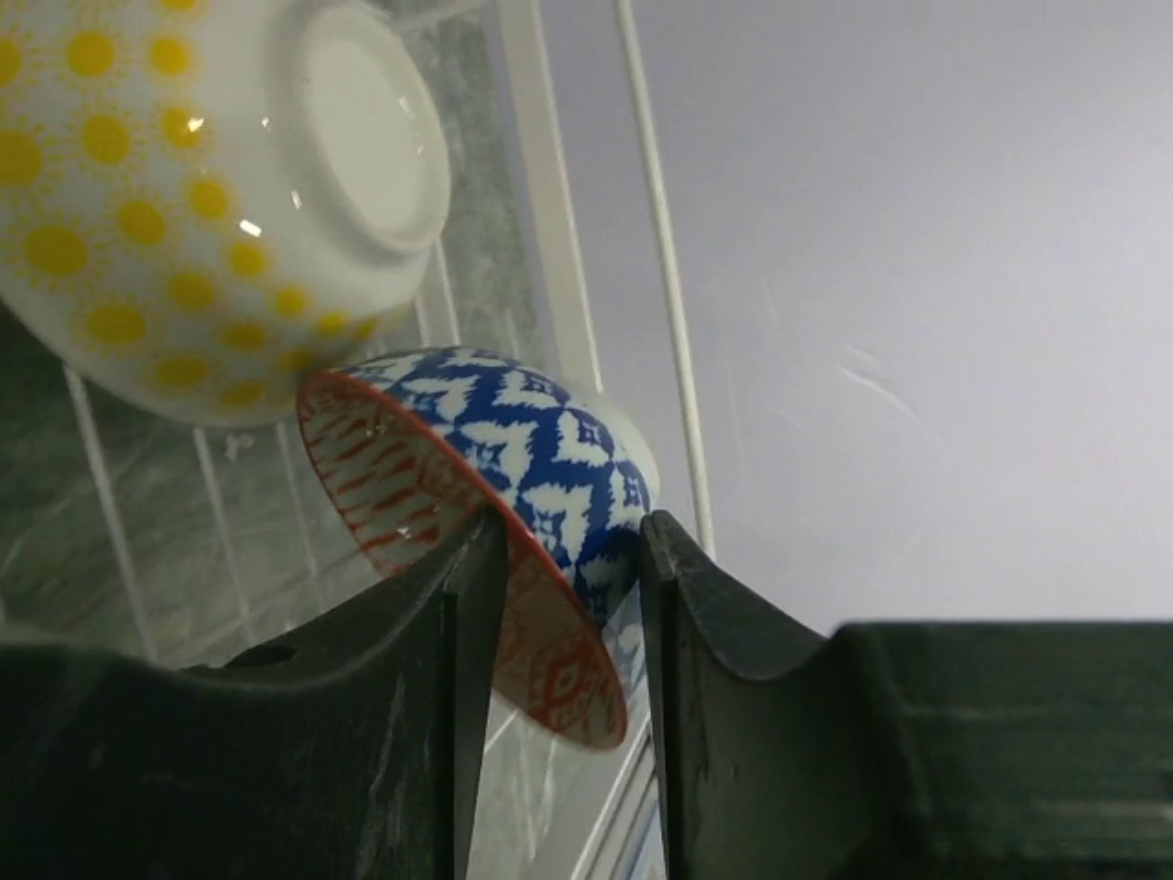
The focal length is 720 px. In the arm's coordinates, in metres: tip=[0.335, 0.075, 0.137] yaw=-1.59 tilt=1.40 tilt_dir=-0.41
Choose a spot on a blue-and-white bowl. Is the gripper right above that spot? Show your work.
Blue-and-white bowl: pixel (523, 477)
Where the gripper would land: (585, 516)
Offset right in the image ≈ -0.016 m
Offset up in the image ≈ 0.006 m
Image right, in the arm's axes = (cos(yaw), sin(yaw)) = (cos(-1.59), sin(-1.59)) = (-0.019, -1.000)
Image up, in the arm's axes = (-sin(yaw), cos(yaw)) = (1.000, -0.019)
Move = offset right * image right + offset up * image up = -0.016 * (-0.019, -1.000) + 0.006 * (1.000, -0.019) = (0.006, 0.016) m
Goal = tip + move = (0.335, 0.075) + (0.006, 0.016) = (0.341, 0.091) m
Distance to move = sqrt(0.006^2 + 0.016^2) = 0.017 m
Lined up (within 0.02 m)? 0.017 < 0.02, so yes
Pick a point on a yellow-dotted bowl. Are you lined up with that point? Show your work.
Yellow-dotted bowl: pixel (186, 184)
Where the gripper would land: (585, 516)
Offset right in the image ≈ -0.061 m
Offset up in the image ≈ 0.056 m
Image right, in the arm's axes = (cos(yaw), sin(yaw)) = (cos(-1.59), sin(-1.59)) = (-0.019, -1.000)
Image up, in the arm's axes = (-sin(yaw), cos(yaw)) = (1.000, -0.019)
Move = offset right * image right + offset up * image up = -0.061 * (-0.019, -1.000) + 0.056 * (1.000, -0.019) = (0.057, 0.060) m
Goal = tip + move = (0.335, 0.075) + (0.057, 0.060) = (0.392, 0.135) m
Distance to move = sqrt(0.057^2 + 0.060^2) = 0.083 m
Lined up (within 0.02 m)? 0.083 >= 0.02, so no
